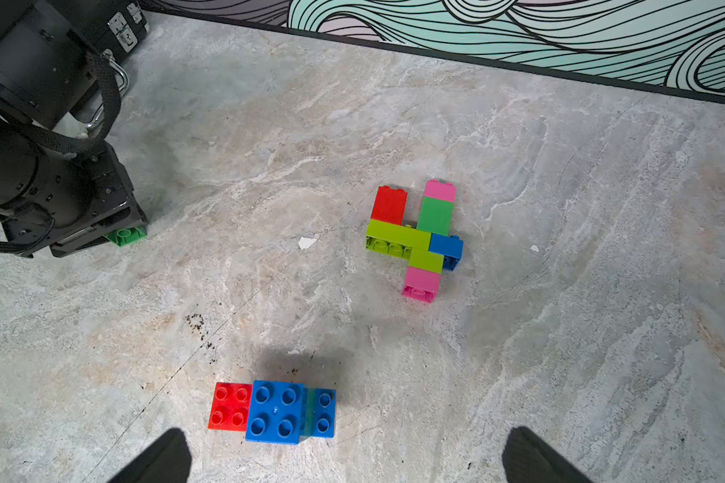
### Is the dark green lego brick seen at x=434, y=221 inside 22 in of the manipulator's finger tips? Answer yes or no.
yes

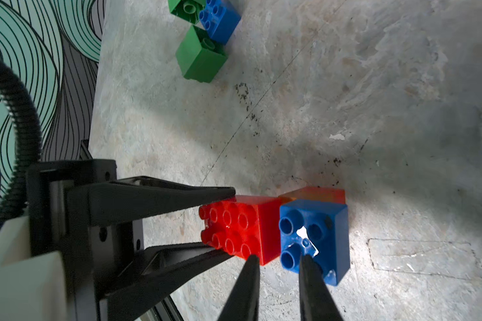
### Is the small blue brick seen at x=317, y=220 inside 0.47 in of the manipulator's finger tips? Answer yes or no.
no

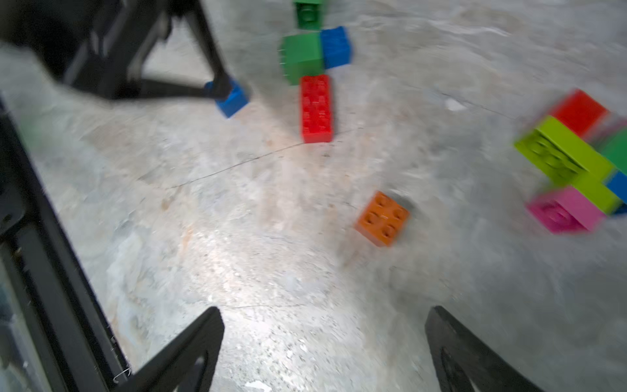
### Is the orange square brick seen at x=384, y=217 inside 10 in of the manipulator's finger tips? Answer yes or no.
yes

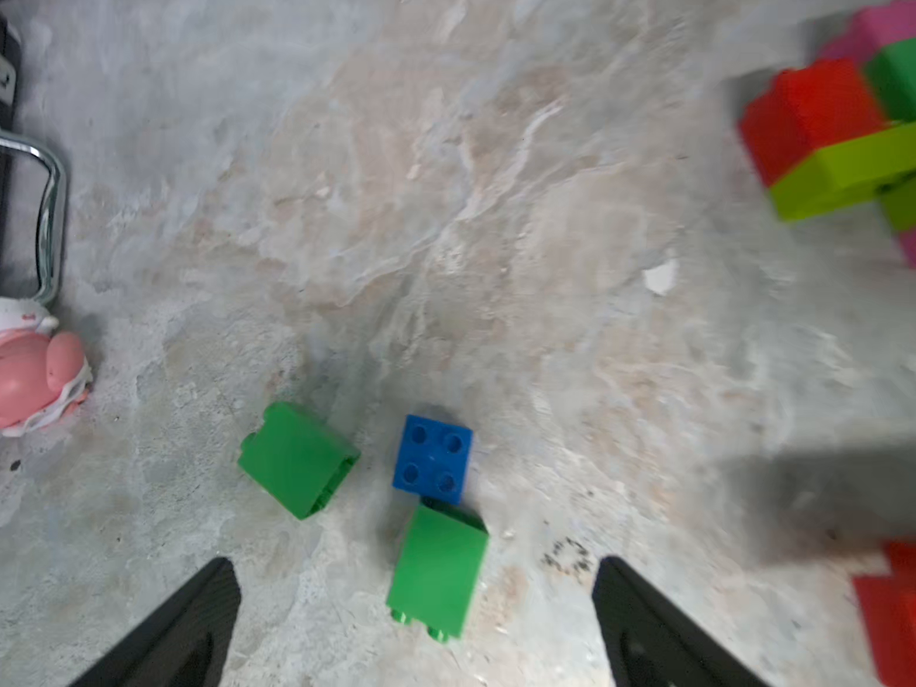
### Is the small blue square studded brick seen at x=432, y=462 inside 1 in of the manipulator's finger tips? Answer yes or no.
no

